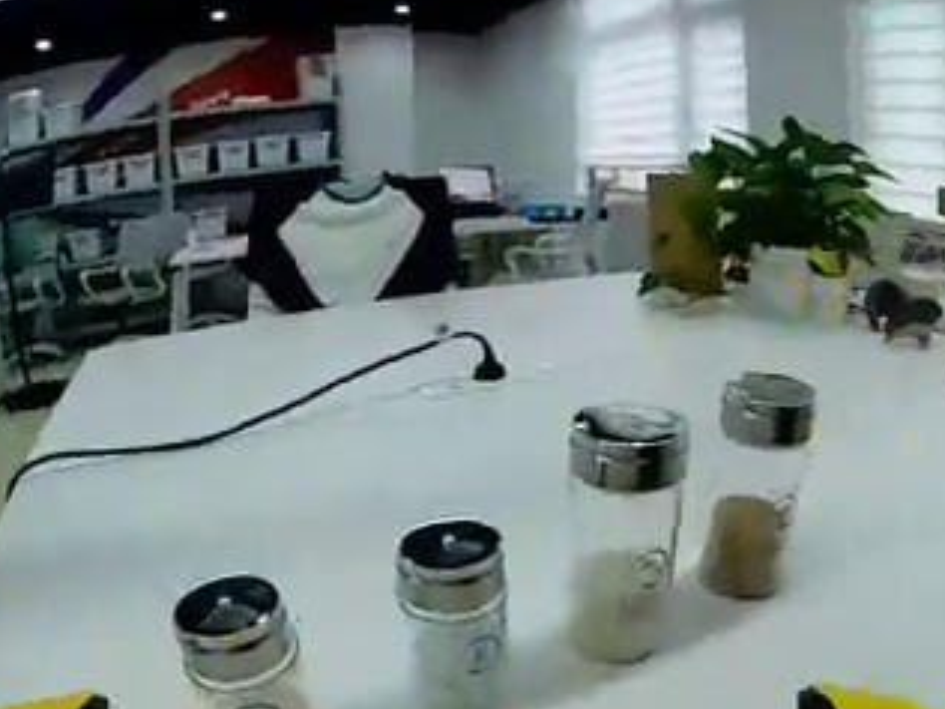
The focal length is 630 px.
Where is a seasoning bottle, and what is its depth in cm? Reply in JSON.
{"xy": [629, 447], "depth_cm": 25.5}
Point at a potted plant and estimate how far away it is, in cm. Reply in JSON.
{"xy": [787, 204], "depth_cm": 92.5}
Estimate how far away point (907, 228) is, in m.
1.228
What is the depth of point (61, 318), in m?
3.865
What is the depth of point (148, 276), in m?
3.729
